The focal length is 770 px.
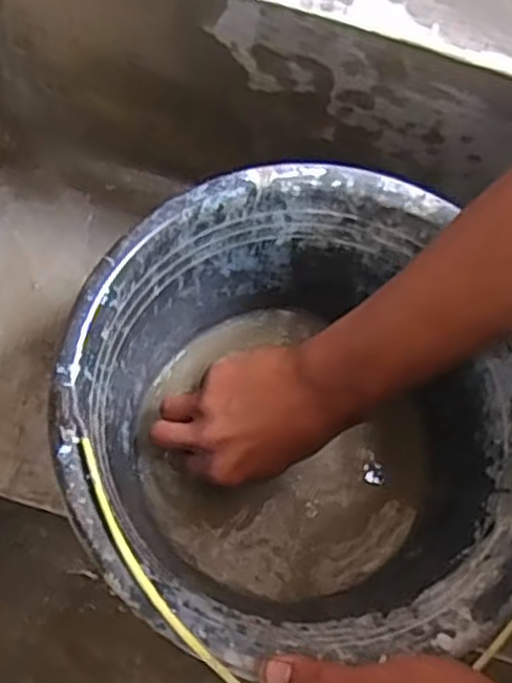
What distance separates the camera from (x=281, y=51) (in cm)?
48.5

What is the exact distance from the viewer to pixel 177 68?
20.83 inches

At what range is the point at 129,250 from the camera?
0.460 metres

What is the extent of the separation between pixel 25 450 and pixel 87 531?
21.5cm

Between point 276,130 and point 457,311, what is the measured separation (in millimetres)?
223

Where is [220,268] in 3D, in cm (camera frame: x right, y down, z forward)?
(-2.6, -4.8, 53.2)

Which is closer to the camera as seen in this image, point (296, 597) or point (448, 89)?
point (448, 89)

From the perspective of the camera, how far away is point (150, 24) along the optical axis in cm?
49.4

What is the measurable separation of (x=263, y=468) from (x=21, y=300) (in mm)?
265

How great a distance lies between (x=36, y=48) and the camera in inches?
21.86

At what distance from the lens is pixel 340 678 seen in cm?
37.6

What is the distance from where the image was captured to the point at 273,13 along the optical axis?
0.455 meters

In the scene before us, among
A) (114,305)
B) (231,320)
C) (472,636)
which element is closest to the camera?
(472,636)

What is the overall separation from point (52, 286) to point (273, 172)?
24.1cm

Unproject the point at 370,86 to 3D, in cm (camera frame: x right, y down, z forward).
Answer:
(6.6, -15.0, 49.0)

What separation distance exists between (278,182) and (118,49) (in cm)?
15.2

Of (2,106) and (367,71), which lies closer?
(367,71)

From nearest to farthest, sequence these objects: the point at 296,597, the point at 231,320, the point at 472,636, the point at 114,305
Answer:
the point at 472,636 < the point at 114,305 < the point at 296,597 < the point at 231,320

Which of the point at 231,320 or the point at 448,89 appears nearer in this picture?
the point at 448,89

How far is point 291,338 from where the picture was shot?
0.595 m

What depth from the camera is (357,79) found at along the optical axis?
49.0 cm

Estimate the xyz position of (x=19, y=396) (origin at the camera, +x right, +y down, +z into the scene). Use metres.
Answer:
(-0.194, 0.045, 0.605)

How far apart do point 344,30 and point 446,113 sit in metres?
0.084
